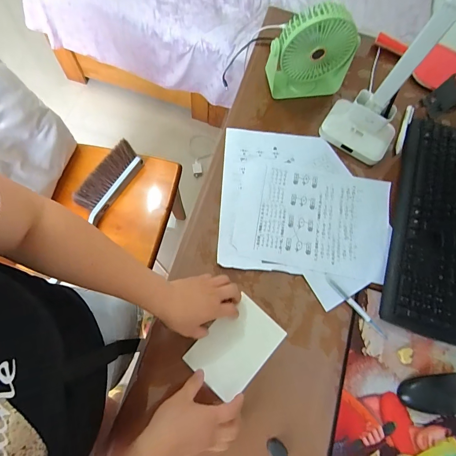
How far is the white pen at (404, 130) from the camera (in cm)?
66.8
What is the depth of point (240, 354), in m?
0.50
